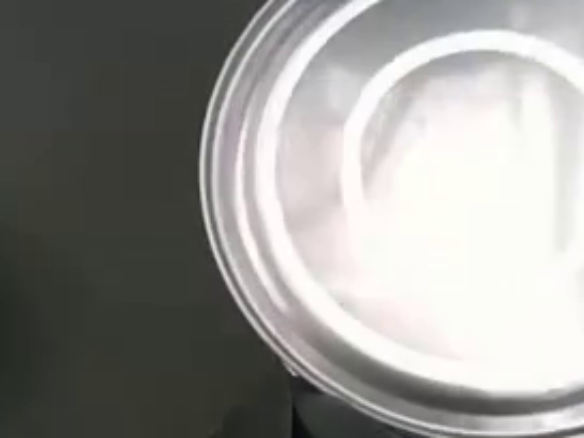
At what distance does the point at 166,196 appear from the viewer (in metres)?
0.203

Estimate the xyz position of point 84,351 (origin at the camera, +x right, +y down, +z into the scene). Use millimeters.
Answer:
(-56, 36, 182)

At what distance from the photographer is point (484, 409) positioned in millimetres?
130

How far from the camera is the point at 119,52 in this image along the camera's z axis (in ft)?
0.756

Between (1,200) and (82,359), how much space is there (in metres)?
0.060

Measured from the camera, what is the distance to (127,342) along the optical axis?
0.183 m

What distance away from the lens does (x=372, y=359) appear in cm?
12.7

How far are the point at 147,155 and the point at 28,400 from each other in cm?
8.0

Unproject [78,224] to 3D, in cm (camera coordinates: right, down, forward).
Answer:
(-6.3, 0.2, 20.1)

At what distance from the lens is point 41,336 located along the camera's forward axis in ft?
0.607

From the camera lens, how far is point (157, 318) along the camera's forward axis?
0.186 m

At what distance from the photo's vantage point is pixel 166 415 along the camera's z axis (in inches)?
6.81

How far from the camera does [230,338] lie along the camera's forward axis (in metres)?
0.182

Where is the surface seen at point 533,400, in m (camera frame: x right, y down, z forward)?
(0.044, 0.033, 0.129)

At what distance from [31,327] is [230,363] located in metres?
0.058

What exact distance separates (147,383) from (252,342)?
3.0cm
